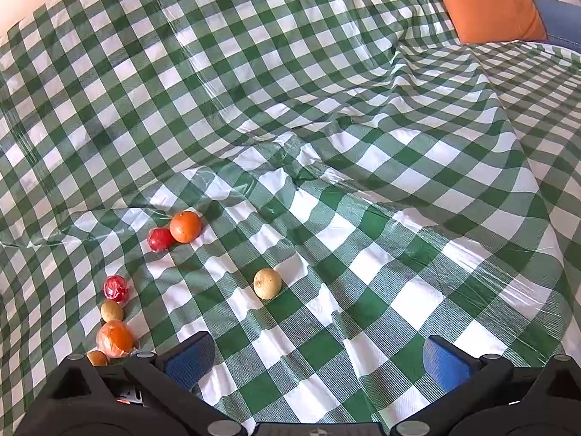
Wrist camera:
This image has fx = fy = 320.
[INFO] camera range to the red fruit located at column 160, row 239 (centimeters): 34.2
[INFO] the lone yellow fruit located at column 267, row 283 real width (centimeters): 2.6
